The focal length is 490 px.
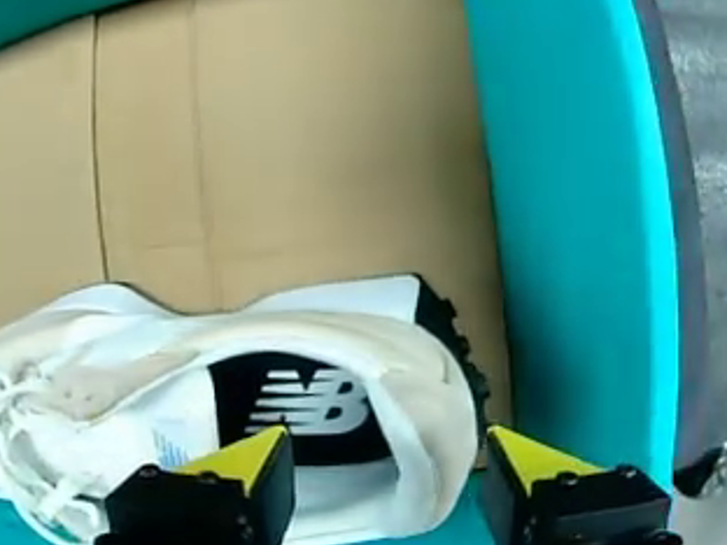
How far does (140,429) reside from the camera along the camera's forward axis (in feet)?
0.490

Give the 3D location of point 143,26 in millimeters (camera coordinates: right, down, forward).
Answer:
(-125, -134, 230)

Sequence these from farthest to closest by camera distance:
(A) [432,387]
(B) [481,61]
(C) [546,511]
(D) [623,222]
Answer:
(B) [481,61], (A) [432,387], (D) [623,222], (C) [546,511]

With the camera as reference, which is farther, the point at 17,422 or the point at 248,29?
the point at 248,29

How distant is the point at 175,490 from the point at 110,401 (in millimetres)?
78

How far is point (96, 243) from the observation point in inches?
9.42

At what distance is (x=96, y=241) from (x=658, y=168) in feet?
0.841

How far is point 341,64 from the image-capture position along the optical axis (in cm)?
23.2

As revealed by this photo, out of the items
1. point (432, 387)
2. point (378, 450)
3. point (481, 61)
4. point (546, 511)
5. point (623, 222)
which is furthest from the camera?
point (481, 61)

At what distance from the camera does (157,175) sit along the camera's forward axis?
23.7 cm

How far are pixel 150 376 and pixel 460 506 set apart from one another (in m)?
0.154

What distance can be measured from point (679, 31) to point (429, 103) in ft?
0.591

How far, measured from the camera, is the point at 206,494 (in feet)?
0.278

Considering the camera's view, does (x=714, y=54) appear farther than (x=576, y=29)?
Yes

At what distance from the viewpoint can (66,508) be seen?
5.86 inches

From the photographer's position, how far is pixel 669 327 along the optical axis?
11.0 cm

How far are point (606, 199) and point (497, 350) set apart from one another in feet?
0.428

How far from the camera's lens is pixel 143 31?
0.757 ft

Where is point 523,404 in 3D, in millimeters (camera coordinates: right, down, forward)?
(78, 66, 230)

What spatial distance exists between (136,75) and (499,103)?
7.50 inches

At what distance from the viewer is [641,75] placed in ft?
0.342

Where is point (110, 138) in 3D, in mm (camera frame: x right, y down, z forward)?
(-138, -70, 236)

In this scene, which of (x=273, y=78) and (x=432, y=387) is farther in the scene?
(x=273, y=78)
